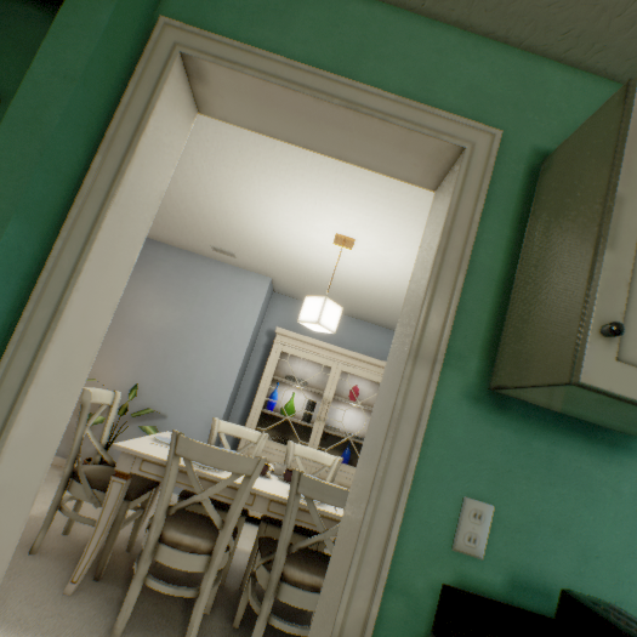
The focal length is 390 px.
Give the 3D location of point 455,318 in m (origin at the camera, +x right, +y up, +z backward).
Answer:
(0.37, 0.00, -1.06)

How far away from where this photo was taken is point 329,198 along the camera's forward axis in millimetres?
2411

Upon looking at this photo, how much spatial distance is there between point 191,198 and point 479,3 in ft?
7.64

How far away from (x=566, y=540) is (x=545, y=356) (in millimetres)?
515

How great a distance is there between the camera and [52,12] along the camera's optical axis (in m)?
1.16

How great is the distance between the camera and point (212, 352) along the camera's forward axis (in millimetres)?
4082

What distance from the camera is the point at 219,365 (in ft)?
13.3

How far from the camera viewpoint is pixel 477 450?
0.99 meters

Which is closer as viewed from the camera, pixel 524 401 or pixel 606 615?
pixel 606 615

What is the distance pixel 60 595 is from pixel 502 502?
7.21 ft

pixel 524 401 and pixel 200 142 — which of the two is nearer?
pixel 524 401

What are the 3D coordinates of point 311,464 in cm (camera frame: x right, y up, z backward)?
(-8, -151, -393)

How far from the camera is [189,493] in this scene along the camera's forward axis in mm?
2538

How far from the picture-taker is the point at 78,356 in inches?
42.5

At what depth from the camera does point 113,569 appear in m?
2.24

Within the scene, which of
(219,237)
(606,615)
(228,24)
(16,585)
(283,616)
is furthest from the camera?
(219,237)

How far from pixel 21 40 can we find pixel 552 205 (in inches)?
60.2

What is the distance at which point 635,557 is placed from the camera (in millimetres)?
960

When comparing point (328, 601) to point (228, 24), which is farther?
point (228, 24)

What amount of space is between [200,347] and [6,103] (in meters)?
3.15

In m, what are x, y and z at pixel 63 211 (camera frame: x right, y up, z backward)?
(-0.67, 0.28, -1.04)

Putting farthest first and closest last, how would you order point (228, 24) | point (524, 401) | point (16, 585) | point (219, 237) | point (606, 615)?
point (219, 237) → point (16, 585) → point (228, 24) → point (524, 401) → point (606, 615)

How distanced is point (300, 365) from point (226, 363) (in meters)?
0.90
